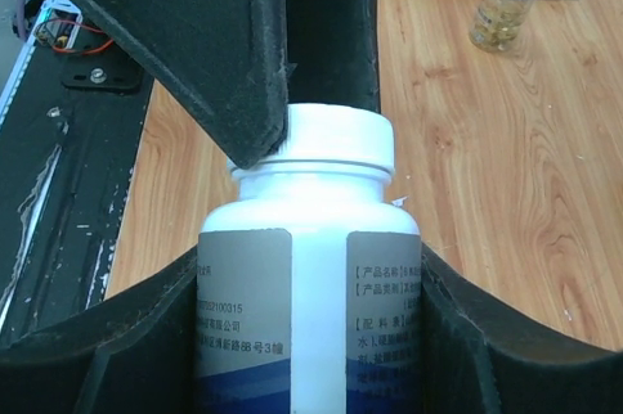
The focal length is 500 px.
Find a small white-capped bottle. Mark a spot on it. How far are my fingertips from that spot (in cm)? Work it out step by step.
Where the fingertips would meet: at (314, 249), depth ≈ 14.9 cm
Small white-capped bottle: at (309, 391), depth ≈ 8.9 cm
Forward = object depth - fingertip depth = 8.9 - 14.9 = -6.0 cm
Right of the fingertips ≈ 0.2 cm
Down from the fingertips ≈ 1.7 cm
Straight-line distance = sqrt(forward^2 + right^2 + down^2) = sqrt((-6.0)^2 + 0.2^2 + 1.7^2) = 6.2 cm
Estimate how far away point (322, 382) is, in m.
0.09
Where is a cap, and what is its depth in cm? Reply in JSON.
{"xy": [330, 134], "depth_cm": 9.9}
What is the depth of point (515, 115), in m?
0.50
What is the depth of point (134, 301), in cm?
9.5
